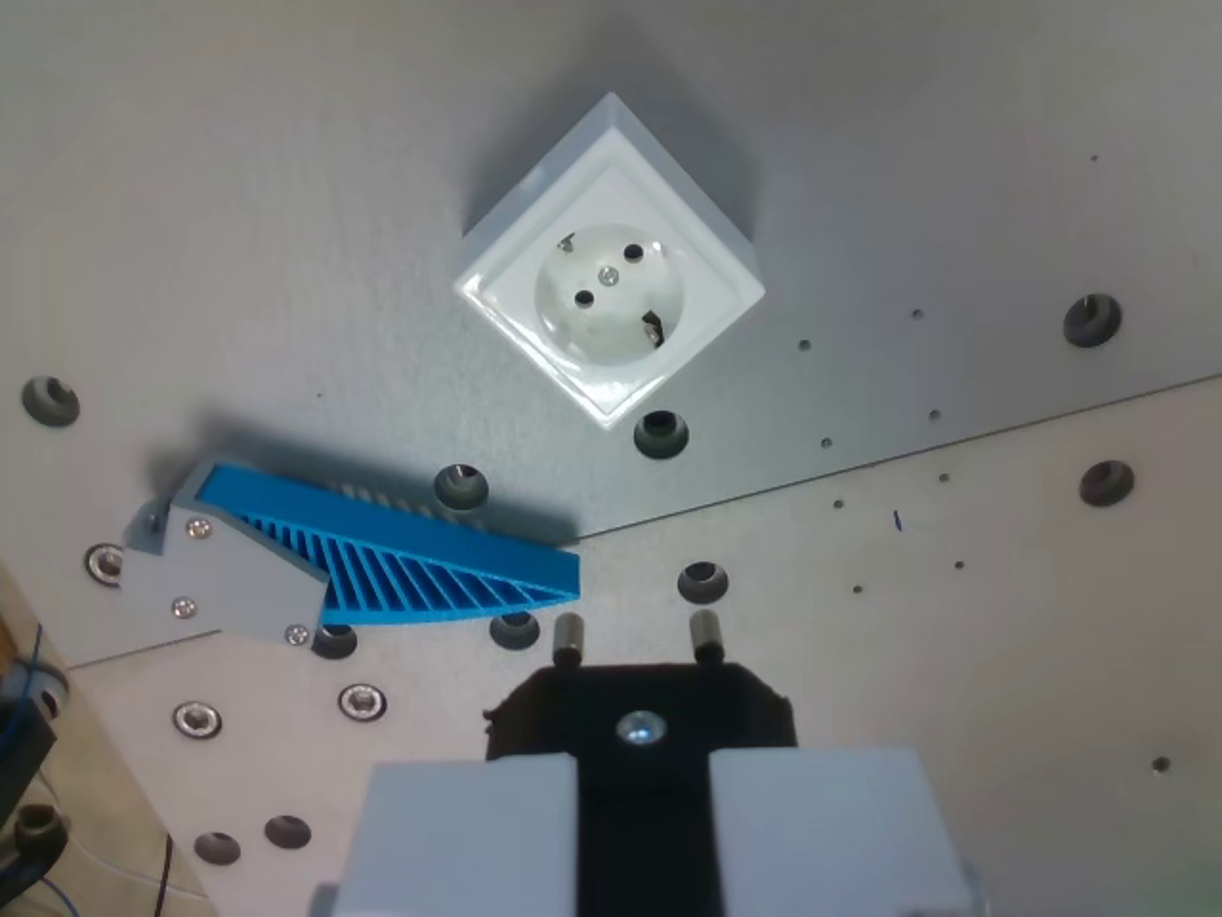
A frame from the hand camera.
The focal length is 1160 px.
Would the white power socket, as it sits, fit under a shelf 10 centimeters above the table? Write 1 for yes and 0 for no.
1
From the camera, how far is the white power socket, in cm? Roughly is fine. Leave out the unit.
31
